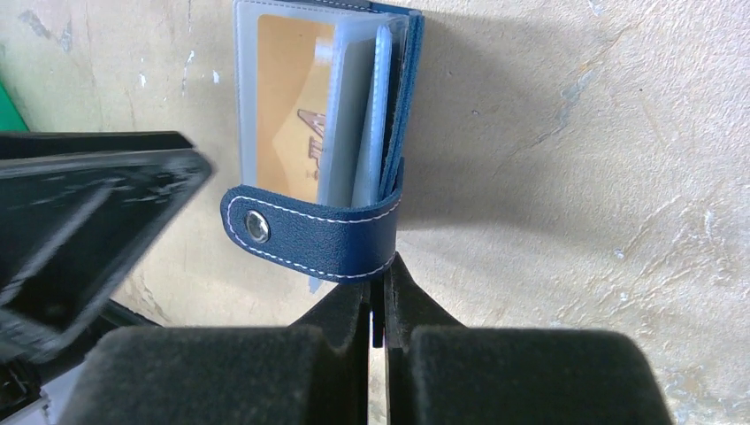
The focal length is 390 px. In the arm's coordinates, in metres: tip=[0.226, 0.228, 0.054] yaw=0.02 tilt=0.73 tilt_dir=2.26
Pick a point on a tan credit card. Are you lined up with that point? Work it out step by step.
Tan credit card: pixel (287, 115)
Spot straight below the gripper: (424, 222)
Offset right in the image ≈ -0.052 m
Offset up in the image ≈ 0.050 m
Image right, in the arm's axes = (cos(yaw), sin(yaw)) = (cos(0.02), sin(0.02)) = (1.000, 0.020)
Image up, in the arm's axes = (-sin(yaw), cos(yaw)) = (-0.020, 1.000)
Move = offset right × image right + offset up × image up = -0.052 × (1.000, 0.020) + 0.050 × (-0.020, 1.000) = (-0.053, 0.049) m
New position = tip + move = (0.226, 0.228) + (-0.053, 0.049) = (0.173, 0.277) m
Length of the move = √((-0.053)² + 0.049²) = 0.072 m
Lined up (within 0.02 m)? 0.072 ≥ 0.02, so no
